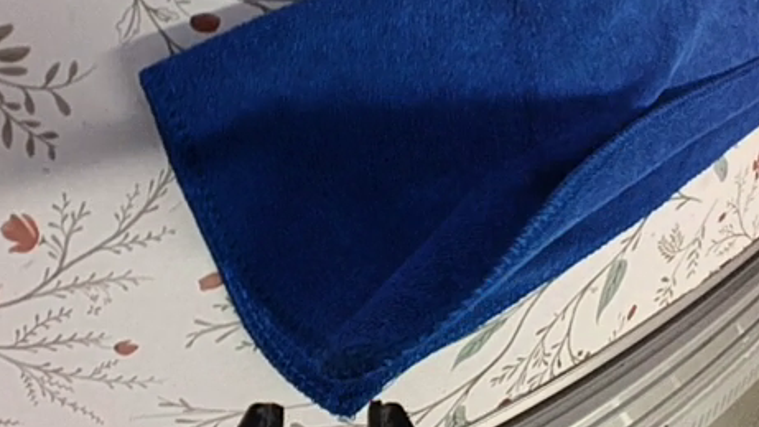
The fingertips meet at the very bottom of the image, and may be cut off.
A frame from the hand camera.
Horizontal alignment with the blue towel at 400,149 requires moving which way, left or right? right
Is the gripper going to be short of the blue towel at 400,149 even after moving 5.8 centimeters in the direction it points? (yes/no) yes
